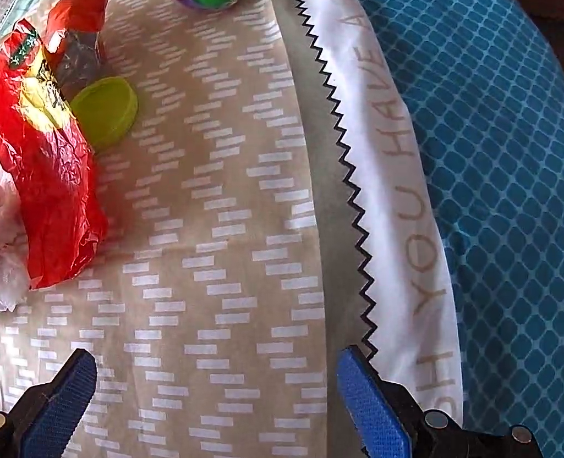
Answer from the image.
| nearer of pixel x=250, y=101 and pixel x=44, y=17 | pixel x=250, y=101 |
| nearer to lens (pixel x=32, y=438 / pixel x=305, y=457) | pixel x=32, y=438 |
| pixel x=314, y=316 camera depth | 14.2 cm |
| depth reading for pixel x=302, y=292 | 14.5 cm |
| pixel x=39, y=429 z distance from camera | 5.5 cm |
